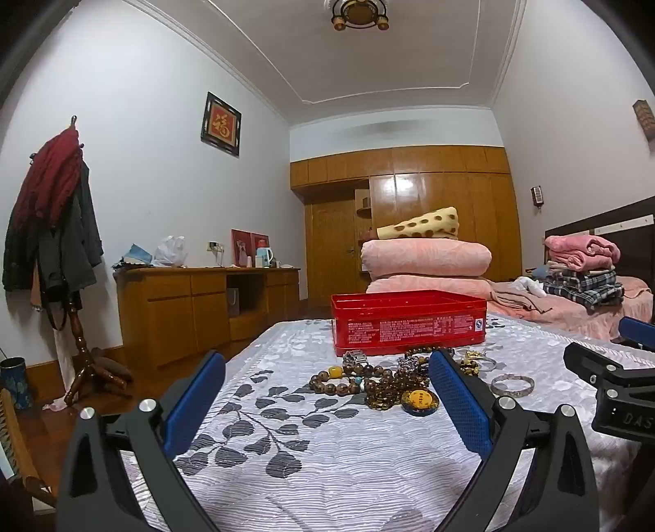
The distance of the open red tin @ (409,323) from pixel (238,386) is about two hundred thirty-seven millimetres.
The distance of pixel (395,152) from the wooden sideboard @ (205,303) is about three thousand three hundred twenty-six millimetres.
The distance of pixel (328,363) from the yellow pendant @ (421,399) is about one hundred fifty-three millimetres.
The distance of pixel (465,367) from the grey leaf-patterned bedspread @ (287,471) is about two hundred three millimetres.
